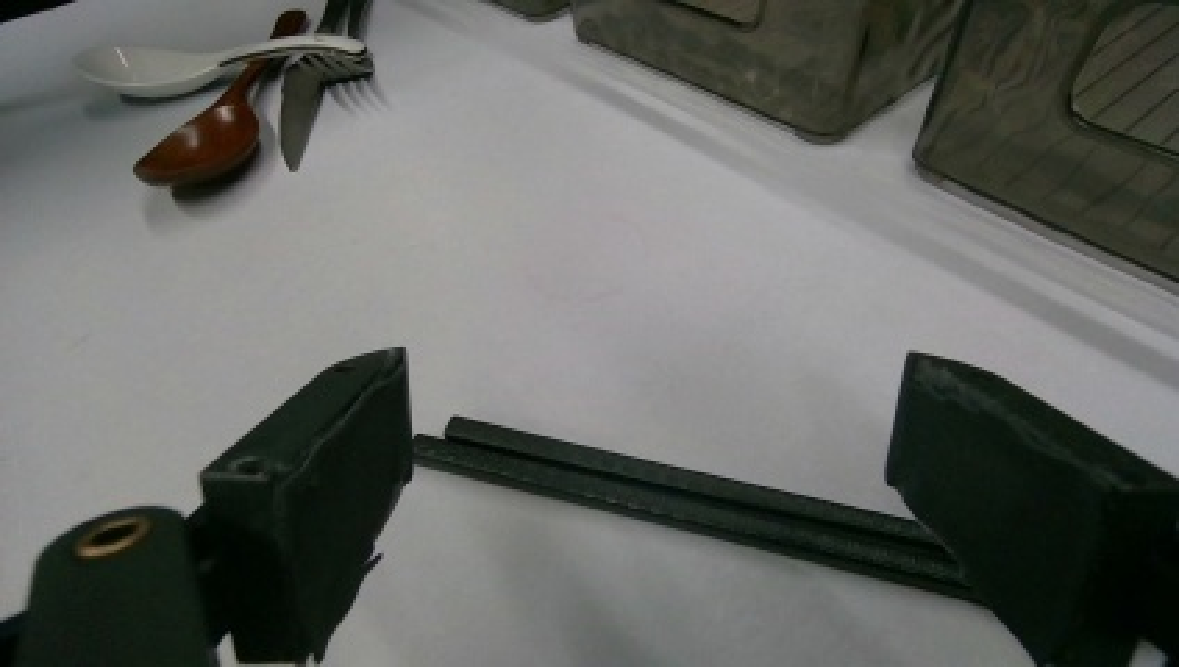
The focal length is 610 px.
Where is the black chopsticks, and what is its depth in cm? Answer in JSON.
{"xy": [682, 501], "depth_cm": 13.1}
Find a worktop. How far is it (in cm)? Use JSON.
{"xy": [585, 262], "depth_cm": 18.8}
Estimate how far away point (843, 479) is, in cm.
13.2
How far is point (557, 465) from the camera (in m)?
0.14
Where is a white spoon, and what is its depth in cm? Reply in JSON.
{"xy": [168, 68], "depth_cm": 30.0}
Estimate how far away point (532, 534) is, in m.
0.13
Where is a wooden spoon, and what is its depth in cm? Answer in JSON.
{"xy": [209, 134], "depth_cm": 24.3}
